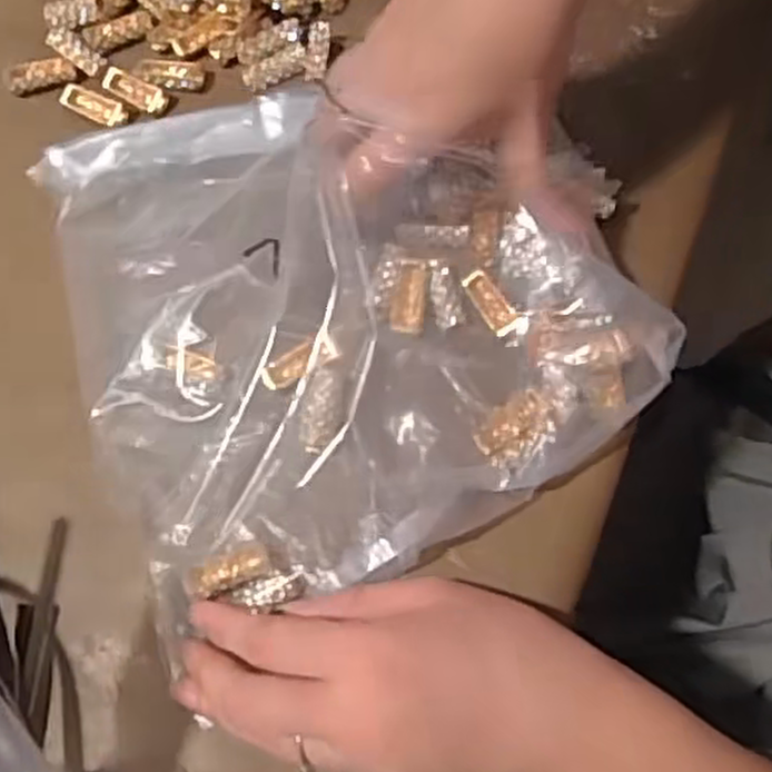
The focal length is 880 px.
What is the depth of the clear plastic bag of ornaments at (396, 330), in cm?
39.2
